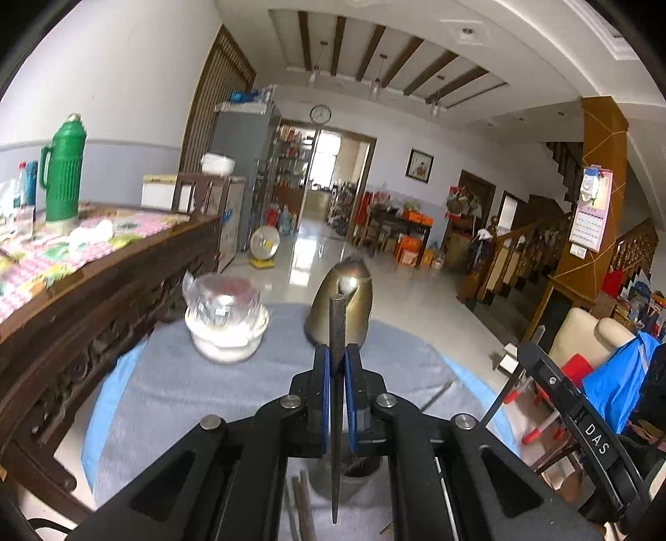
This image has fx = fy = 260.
Locate the round cloth-covered table with one point.
=> <175, 387>
Where in the image do you see a thin dark metal utensil, and how far from the camera (in cm)?
=> <336, 316>, 11 centimetres
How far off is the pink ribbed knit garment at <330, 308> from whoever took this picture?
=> no pink ribbed knit garment in this image
